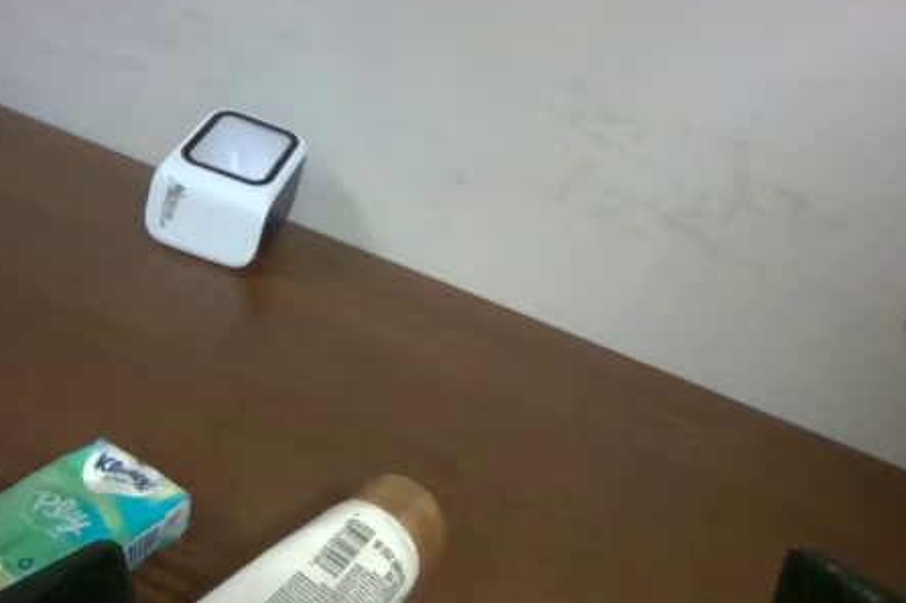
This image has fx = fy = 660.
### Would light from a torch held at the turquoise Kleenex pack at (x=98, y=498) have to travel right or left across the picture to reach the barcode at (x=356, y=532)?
Right

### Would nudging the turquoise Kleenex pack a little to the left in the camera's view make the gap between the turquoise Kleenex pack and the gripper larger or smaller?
Larger

